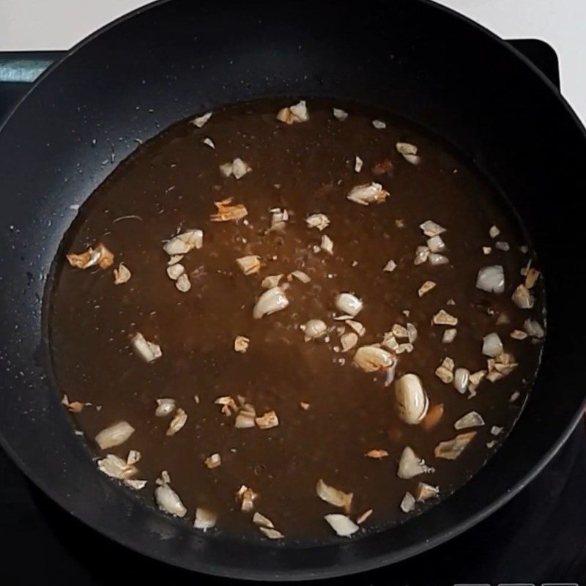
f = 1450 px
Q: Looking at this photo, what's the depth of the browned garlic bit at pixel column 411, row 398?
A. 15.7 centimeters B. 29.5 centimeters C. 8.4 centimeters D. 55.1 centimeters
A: D. 55.1 centimeters
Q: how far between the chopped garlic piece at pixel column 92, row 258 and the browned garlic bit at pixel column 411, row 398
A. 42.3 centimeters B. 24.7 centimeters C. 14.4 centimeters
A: C. 14.4 centimeters
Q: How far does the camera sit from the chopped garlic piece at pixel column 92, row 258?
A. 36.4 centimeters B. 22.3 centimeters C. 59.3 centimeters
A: C. 59.3 centimeters
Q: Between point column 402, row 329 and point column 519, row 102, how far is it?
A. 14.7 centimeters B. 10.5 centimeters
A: B. 10.5 centimeters
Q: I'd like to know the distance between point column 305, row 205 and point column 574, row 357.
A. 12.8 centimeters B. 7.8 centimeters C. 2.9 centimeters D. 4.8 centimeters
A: A. 12.8 centimeters
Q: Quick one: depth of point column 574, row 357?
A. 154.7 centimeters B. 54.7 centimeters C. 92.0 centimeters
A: B. 54.7 centimeters
